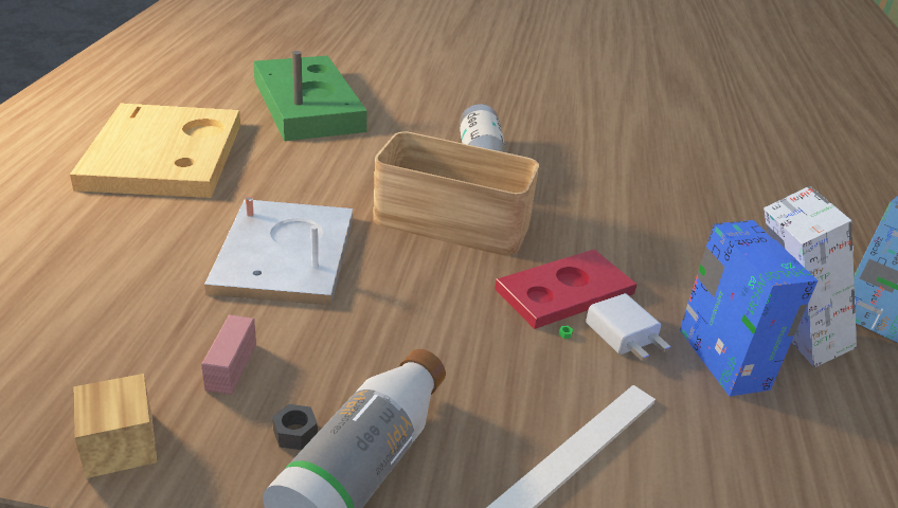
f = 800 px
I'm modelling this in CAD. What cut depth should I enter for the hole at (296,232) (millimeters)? 3
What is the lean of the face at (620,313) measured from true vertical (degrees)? 90
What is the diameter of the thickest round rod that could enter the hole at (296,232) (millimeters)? 45
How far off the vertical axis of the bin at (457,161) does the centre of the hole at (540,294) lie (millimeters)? 138
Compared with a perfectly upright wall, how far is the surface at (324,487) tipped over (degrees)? 65
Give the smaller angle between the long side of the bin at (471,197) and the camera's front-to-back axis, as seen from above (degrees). 76
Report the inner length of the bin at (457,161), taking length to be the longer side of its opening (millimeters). 135
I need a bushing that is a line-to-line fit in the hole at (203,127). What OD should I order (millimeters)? 43
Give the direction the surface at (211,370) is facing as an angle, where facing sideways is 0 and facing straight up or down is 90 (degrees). 2
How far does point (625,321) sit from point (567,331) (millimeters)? 46
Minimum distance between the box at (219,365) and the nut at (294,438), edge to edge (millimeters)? 45
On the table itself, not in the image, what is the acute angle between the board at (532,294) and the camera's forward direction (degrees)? 56
